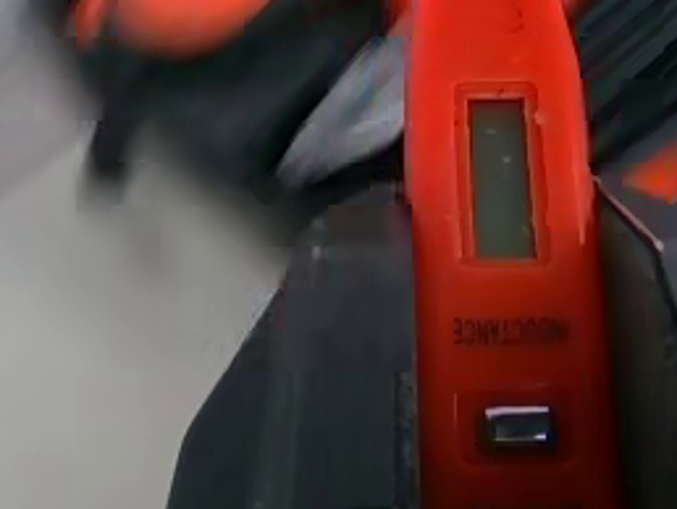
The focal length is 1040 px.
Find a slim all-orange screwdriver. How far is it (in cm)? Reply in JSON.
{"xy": [510, 245], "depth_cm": 8.4}
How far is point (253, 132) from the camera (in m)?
0.220
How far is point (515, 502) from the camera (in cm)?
7.6
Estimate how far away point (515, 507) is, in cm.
7.6
